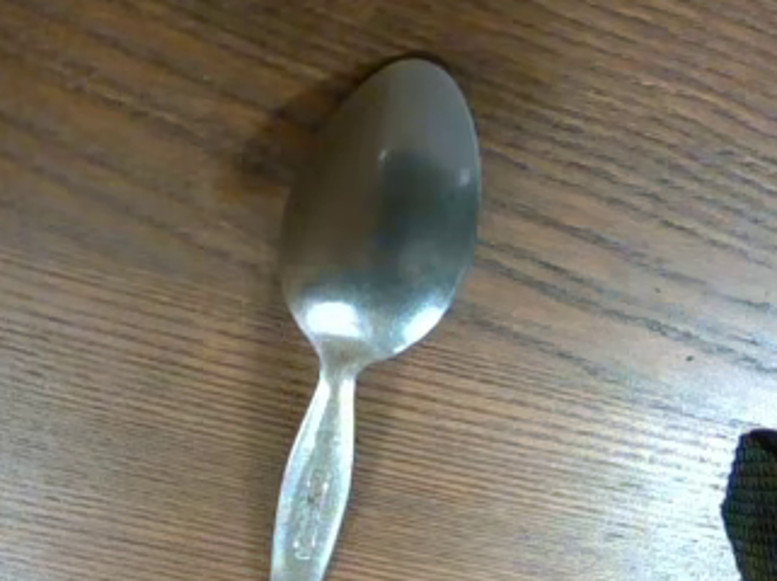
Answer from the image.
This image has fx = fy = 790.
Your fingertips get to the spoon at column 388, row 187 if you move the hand 0.5 cm right, 2.4 cm up and 3.1 cm forward.
